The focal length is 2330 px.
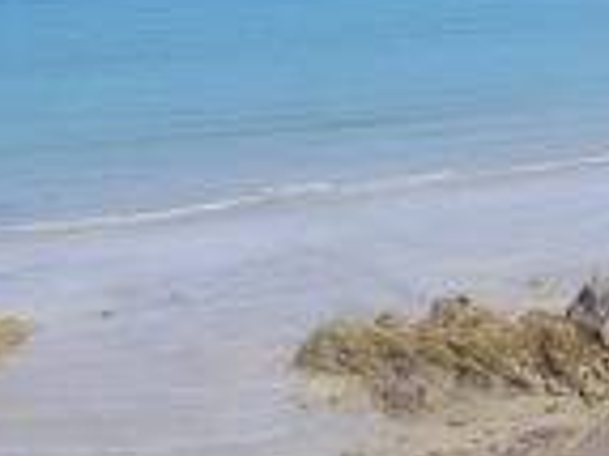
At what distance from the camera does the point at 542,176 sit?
3167 cm

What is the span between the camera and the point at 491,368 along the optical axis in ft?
67.7

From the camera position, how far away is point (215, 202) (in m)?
31.0

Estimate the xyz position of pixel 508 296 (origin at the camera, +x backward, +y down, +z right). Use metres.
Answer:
(-24.22, 0.71, 2.09)

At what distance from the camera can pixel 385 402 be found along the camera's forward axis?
2012 centimetres

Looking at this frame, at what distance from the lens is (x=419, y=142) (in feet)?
115

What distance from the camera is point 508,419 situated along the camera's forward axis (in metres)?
19.5

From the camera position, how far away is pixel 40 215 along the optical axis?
3074 centimetres

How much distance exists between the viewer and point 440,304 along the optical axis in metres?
22.7

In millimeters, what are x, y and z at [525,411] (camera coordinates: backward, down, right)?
(-19689, 1545, 1838)

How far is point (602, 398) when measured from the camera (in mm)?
19858
